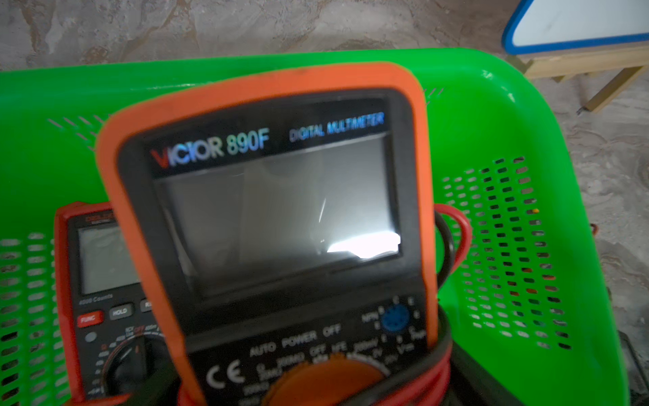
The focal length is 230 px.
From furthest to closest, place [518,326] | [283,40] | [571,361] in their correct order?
[283,40] → [518,326] → [571,361]

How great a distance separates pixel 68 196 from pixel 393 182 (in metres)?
0.212

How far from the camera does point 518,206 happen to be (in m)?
0.165

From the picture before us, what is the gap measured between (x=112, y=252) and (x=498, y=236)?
0.274 m

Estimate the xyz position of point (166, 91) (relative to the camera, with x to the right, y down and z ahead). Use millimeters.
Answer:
(-80, -57, 119)

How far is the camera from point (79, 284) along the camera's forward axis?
0.435ft

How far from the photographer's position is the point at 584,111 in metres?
0.282

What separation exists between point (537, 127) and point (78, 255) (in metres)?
0.296

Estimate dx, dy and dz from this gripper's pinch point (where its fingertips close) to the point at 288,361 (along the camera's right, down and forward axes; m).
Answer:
(-0.007, -0.015, -0.039)

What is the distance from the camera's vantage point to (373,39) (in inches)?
9.78

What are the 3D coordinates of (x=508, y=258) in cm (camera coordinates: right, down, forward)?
(14.8, 3.7, 17.7)

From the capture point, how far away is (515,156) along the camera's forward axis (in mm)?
160

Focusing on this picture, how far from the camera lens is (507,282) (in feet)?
0.595

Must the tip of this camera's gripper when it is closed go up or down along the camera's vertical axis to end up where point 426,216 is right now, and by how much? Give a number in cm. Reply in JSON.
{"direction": "up", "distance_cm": 4.8}

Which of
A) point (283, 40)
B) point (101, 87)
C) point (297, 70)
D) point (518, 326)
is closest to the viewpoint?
point (297, 70)

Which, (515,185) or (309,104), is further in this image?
(515,185)

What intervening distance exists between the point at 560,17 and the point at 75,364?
0.362m

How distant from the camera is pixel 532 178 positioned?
154 mm

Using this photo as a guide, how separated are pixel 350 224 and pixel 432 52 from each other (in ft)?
0.471

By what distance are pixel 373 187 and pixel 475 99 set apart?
15.0 cm

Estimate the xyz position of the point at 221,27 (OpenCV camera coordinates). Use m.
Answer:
(-0.096, -0.167, 0.225)

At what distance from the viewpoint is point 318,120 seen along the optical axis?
5.2 centimetres

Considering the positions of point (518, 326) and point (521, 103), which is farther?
point (518, 326)

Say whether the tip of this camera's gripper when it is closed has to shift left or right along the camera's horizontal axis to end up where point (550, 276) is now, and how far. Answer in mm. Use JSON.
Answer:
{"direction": "right", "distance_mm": 159}

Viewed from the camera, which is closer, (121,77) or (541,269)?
(121,77)

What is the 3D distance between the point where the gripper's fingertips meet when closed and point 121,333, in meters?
0.122

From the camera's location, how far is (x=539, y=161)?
0.150 metres
